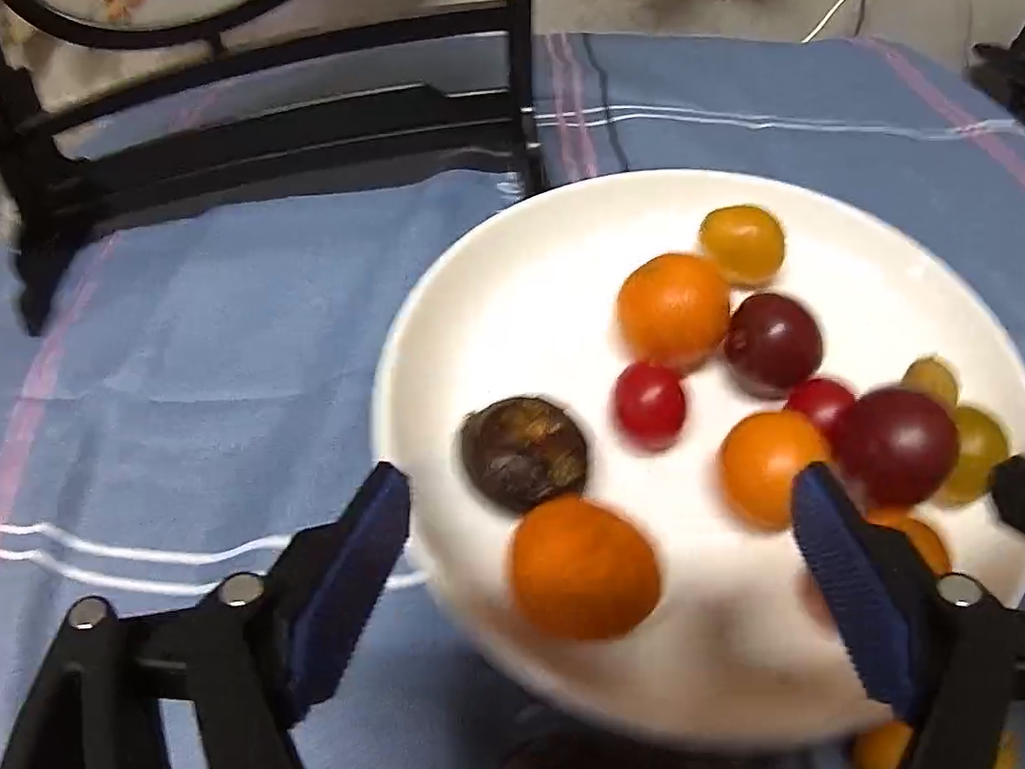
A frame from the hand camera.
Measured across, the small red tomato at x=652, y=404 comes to 2.7 cm.
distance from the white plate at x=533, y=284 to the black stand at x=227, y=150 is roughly 21.1 cm
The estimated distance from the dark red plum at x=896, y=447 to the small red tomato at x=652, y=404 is 8.2 cm.
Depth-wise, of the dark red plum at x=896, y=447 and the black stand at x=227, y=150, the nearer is the dark red plum.
